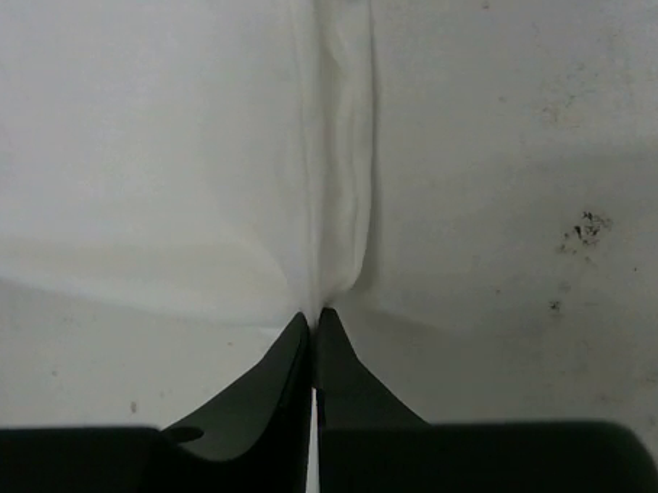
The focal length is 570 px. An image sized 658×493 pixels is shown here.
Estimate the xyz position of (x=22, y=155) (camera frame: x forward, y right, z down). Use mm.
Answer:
(257, -138, -41)

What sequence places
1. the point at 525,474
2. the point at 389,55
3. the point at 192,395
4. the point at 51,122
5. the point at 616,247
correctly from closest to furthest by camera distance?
the point at 525,474 → the point at 616,247 → the point at 389,55 → the point at 192,395 → the point at 51,122

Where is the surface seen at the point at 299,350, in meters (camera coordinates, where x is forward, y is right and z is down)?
(0.114, -0.006, 0.021)

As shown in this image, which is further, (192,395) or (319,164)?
(192,395)

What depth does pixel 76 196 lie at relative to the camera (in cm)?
23.5

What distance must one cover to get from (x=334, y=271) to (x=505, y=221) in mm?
50

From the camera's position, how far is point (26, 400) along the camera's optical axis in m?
0.32

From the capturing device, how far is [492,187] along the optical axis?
12.8 cm

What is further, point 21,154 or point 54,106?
point 21,154

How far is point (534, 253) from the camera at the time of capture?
125mm

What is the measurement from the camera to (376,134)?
0.471 ft

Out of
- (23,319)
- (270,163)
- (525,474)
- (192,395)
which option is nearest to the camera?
(525,474)

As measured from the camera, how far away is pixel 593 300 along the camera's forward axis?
4.68 inches

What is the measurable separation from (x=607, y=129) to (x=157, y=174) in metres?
0.15

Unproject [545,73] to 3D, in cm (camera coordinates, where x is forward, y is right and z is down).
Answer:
(11.6, 4.5, -3.6)

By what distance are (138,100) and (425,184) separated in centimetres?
11.4

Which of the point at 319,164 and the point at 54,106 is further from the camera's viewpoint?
the point at 54,106

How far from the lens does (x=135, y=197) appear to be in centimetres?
21.0

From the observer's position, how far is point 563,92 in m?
0.12

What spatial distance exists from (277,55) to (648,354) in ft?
0.38

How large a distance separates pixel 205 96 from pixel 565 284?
11.9 cm

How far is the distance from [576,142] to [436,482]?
10.1cm

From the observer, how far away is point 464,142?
130 millimetres
